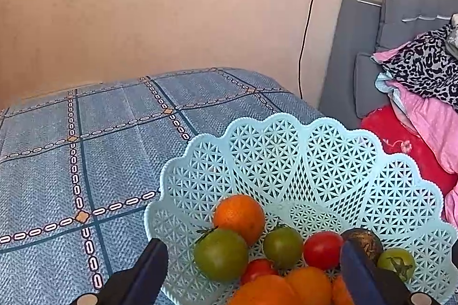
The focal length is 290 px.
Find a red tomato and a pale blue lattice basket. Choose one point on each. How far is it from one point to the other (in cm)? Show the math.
Red tomato: at (261, 267), depth ≈ 18.4 cm
Pale blue lattice basket: at (316, 177), depth ≈ 27.0 cm
Difference across the image ≈ 7.9 cm
Depth difference = 27.0 - 18.4 = 8.6 cm
Straight-line distance = √(difference across the image² + depth difference²) = √(7.9² + 8.6²) = 11.7 cm
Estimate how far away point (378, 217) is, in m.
0.236
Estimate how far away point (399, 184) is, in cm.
23.3
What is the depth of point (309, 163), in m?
0.273
